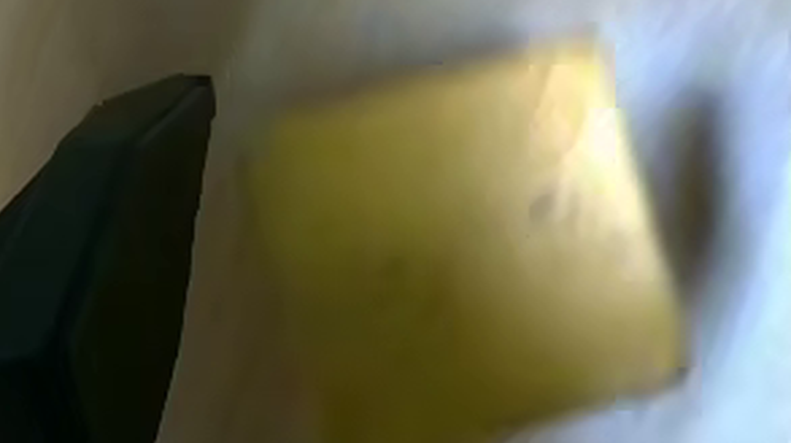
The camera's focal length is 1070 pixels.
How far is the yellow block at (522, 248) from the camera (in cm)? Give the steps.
Real size ≈ 4.0 cm
Edges: (285, 314), (652, 213)
Size in the image = √((652 − 285)² + (314 − 213)²) = 381 px
Distance = focal length × real size / size in the image = 1070 × 4.0 / 381 = 11.2 cm
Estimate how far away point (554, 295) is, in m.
0.111
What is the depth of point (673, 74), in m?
0.149
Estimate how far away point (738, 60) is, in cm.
14.9
